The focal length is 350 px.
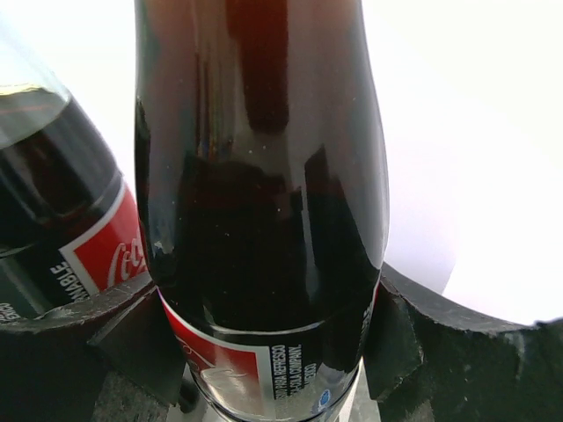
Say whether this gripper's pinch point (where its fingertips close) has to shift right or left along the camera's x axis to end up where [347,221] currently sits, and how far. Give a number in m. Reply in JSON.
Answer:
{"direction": "right", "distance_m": 0.019}

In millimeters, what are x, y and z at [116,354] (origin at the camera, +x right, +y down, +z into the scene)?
(-38, 32, 76)

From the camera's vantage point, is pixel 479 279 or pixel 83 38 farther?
pixel 479 279

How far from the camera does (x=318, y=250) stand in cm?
7.7

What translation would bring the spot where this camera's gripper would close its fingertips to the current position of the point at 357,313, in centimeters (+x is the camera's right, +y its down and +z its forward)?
(2.4, 1.0, -5.4)

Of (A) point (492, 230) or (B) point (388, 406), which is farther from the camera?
(A) point (492, 230)

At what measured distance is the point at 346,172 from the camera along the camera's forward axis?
0.07 m

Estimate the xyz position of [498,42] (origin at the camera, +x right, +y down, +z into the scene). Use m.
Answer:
(0.196, -0.156, 0.320)

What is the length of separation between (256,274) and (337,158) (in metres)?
0.03

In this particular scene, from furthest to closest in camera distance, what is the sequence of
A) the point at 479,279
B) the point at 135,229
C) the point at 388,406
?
the point at 479,279 → the point at 135,229 → the point at 388,406

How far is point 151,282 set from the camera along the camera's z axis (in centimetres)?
9.9

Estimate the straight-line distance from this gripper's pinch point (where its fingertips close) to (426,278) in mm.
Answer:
466

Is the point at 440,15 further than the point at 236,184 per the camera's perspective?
Yes

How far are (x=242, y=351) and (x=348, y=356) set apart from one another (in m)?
0.04

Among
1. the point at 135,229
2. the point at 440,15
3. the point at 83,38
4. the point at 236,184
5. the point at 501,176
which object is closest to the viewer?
the point at 236,184

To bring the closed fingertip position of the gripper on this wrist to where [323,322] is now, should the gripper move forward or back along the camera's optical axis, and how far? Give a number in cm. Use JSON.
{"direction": "back", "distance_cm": 6.3}

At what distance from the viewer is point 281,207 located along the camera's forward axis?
0.231ft

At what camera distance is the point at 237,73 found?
6.0 centimetres

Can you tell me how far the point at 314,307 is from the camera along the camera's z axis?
0.271 ft

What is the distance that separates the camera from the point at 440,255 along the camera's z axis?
0.51 meters

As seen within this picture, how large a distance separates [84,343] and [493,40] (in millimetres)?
388

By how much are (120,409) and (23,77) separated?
0.281ft

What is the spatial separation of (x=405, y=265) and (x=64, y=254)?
50.9cm

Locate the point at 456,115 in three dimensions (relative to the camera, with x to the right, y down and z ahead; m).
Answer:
(0.182, -0.102, 0.373)

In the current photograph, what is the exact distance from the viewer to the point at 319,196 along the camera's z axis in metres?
0.07

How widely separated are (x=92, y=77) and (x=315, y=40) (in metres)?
0.41

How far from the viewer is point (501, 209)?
411mm
